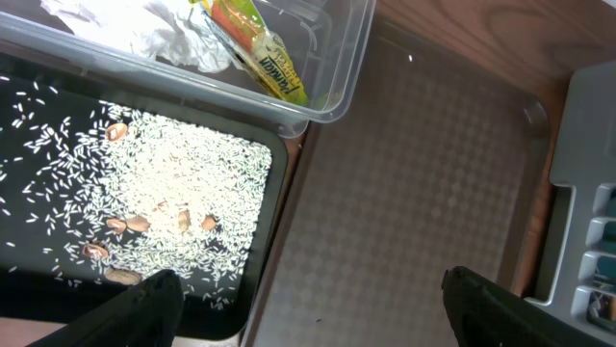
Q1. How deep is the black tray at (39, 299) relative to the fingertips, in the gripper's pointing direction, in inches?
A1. ~4.5 inches

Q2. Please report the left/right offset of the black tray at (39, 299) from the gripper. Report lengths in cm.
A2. left by 22.4 centimetres

